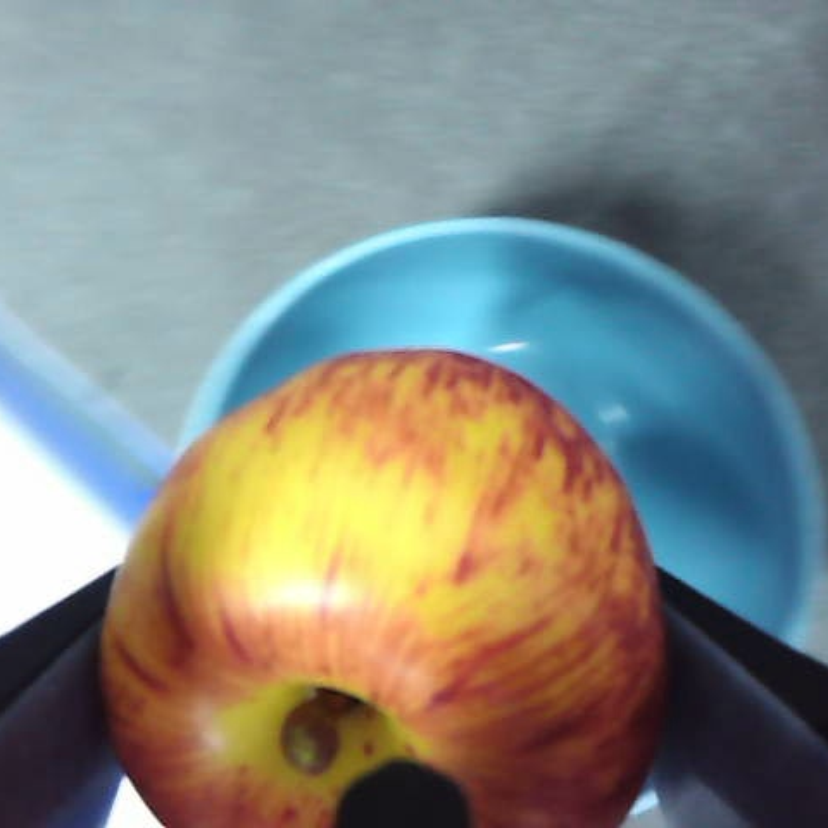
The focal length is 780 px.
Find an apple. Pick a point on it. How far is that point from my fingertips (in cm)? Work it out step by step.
Where the fingertips would meet: at (390, 561), depth ≈ 13.4 cm
Apple: at (395, 564), depth ≈ 7.6 cm
Forward = object depth − fingertip depth = 7.6 − 13.4 = -5.8 cm
Right of the fingertips ≈ 0.1 cm
Down from the fingertips ≈ -1.1 cm
Straight-line distance = √(forward² + right² + down²) = √((-5.8)² + 0.1² + (-1.1)²) = 5.9 cm
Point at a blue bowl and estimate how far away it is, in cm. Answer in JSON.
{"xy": [656, 370], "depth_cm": 16.7}
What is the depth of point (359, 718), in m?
0.087
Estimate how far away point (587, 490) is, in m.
0.086
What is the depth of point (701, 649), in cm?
9.7
